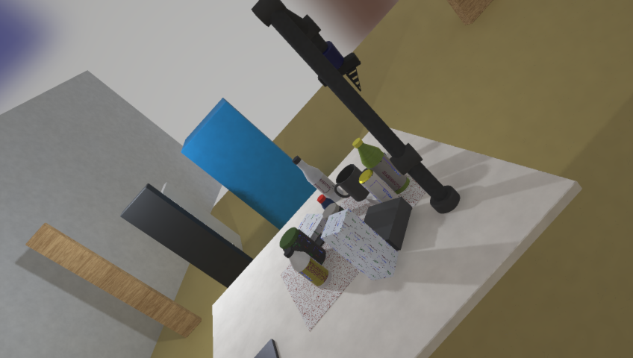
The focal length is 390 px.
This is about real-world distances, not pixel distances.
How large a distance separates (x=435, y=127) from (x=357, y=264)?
5.853ft

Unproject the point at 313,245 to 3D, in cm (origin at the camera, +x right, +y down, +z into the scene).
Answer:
(-1.1, 21.5, 124.7)

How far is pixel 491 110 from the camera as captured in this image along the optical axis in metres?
2.221

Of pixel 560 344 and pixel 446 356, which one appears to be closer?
pixel 560 344

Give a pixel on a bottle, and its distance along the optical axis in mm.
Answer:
(318, 180), 1433 mm

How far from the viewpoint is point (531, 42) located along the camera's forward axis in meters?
2.381

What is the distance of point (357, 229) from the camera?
3.113 feet

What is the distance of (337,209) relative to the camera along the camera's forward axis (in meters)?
1.137

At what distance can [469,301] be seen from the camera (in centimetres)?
77.9

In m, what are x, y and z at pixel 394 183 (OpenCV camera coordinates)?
(0.238, 0.015, 1.181)

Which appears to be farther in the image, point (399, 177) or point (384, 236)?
point (399, 177)

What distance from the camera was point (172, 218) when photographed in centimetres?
231.2

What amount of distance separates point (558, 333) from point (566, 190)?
67.1cm

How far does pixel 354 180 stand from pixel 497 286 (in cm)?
70.1

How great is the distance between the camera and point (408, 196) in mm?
1155

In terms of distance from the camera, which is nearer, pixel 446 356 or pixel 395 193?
pixel 395 193

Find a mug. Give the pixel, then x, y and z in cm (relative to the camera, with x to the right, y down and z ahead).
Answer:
(351, 183), at (11.7, 1.6, 130.5)

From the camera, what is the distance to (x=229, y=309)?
1.556 meters

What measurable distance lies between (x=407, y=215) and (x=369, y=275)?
0.663 feet

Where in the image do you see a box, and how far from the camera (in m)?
[390,220], 1.053 m
